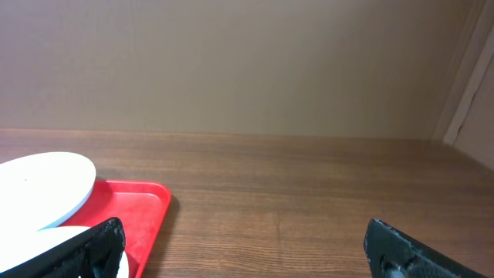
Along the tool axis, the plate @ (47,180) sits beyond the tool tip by 25.9 centimeters.
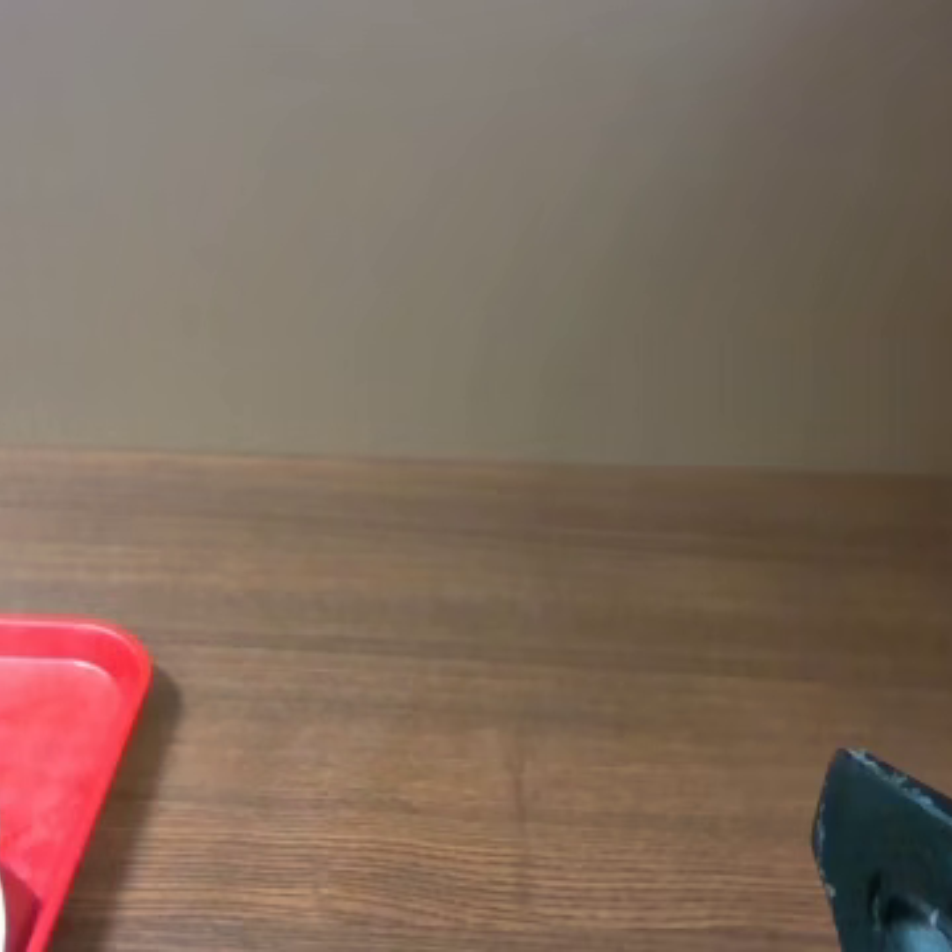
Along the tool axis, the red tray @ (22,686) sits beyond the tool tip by 23.5 centimeters.
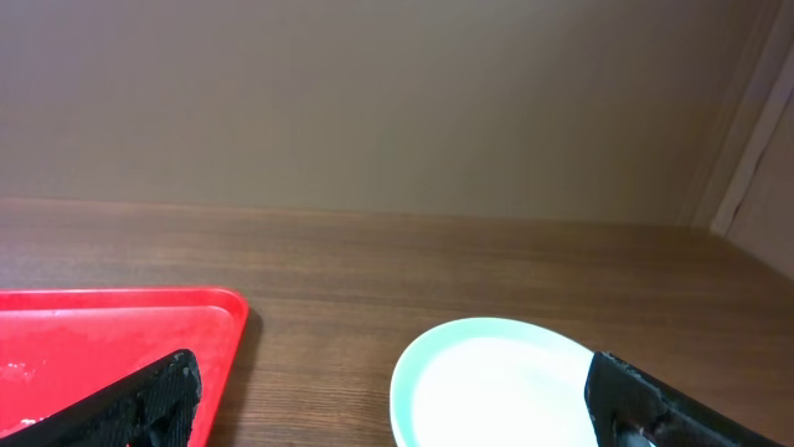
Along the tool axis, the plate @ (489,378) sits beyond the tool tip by 17.6 centimeters.
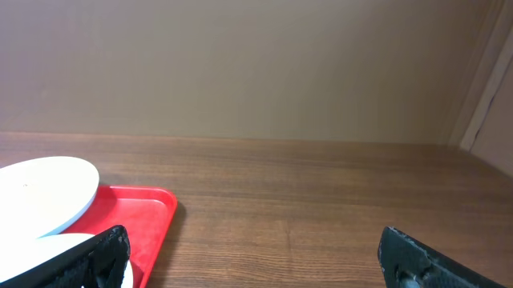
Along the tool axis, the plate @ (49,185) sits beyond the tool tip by 26.0 centimeters.
